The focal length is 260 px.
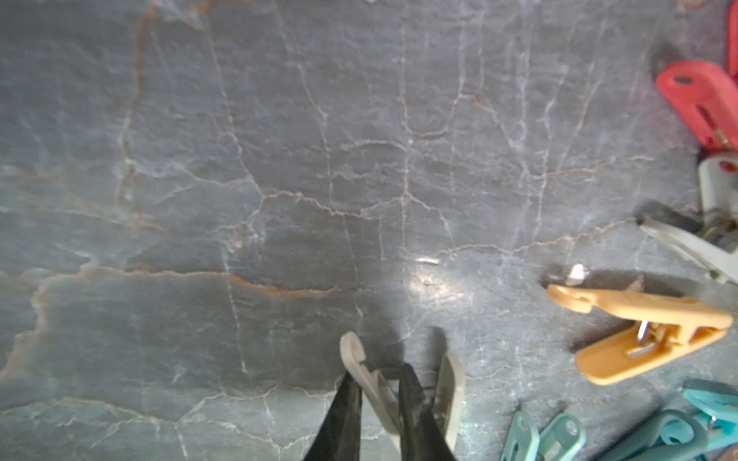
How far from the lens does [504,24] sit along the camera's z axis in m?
0.064

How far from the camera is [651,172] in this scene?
8.4 cm

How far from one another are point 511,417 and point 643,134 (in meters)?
0.113

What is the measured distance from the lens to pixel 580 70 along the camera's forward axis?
70 mm

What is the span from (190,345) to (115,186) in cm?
4.6

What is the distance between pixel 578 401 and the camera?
4.61 inches

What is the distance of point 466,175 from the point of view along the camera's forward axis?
75 mm

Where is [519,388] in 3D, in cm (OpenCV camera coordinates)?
(6.0, 6.3, 10.7)

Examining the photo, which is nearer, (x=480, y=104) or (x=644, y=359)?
(x=480, y=104)

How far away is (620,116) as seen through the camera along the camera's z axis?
7.6 cm

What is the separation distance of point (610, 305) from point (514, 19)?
9.0cm

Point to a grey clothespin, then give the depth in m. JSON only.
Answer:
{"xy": [451, 382], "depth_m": 0.091}

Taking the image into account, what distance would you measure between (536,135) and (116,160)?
0.357 ft

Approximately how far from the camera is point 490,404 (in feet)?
0.353

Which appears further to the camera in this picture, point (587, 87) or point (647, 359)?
point (647, 359)

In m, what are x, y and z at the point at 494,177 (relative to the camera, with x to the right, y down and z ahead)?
(0.035, -0.014, 0.076)

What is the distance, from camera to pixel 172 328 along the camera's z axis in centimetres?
7.6
